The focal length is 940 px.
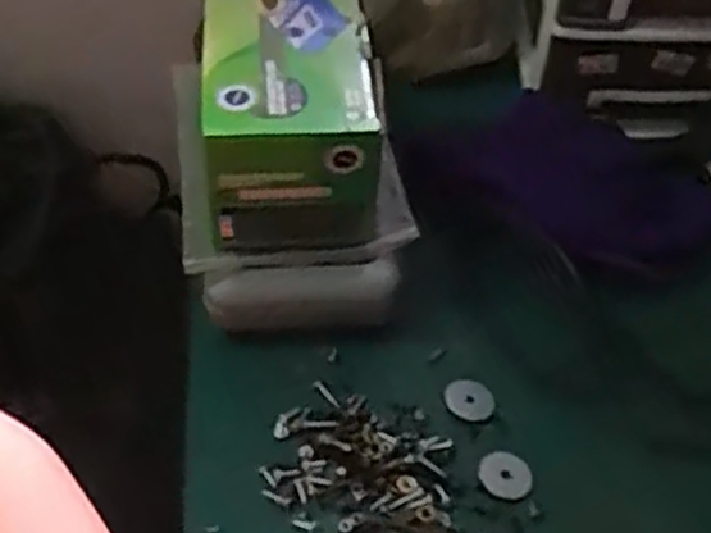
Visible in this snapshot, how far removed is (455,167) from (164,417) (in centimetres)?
38.6

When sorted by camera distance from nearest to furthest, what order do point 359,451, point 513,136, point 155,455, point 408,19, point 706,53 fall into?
1. point 359,451
2. point 513,136
3. point 706,53
4. point 408,19
5. point 155,455

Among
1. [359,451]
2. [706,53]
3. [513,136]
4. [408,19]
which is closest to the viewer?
[359,451]

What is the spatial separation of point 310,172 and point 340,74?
0.06 m

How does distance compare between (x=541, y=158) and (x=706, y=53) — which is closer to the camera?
(x=541, y=158)

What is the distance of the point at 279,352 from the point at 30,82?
686 millimetres

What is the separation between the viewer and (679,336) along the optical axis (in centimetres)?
60.8

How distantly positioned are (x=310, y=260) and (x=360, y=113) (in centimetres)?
10.8

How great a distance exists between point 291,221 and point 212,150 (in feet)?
0.26

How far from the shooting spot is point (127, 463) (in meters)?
0.85

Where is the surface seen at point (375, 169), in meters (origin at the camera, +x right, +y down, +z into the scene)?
(0.012, -0.057, 0.552)

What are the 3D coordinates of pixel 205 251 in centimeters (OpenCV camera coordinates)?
(-9.4, -0.9, 58.8)

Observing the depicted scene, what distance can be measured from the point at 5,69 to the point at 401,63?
555 mm

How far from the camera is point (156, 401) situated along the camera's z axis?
835mm

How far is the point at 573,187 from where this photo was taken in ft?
2.02

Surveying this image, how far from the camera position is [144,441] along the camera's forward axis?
85.0 cm

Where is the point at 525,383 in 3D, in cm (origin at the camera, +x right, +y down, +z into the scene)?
(10.7, 7.3, 60.1)

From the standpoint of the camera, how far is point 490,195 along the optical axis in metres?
0.60

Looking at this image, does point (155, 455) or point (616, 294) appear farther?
point (155, 455)

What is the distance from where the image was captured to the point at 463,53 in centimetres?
77.1

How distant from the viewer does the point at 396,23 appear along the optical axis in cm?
74.5

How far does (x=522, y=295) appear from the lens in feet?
2.00

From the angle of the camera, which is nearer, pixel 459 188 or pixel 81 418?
pixel 459 188
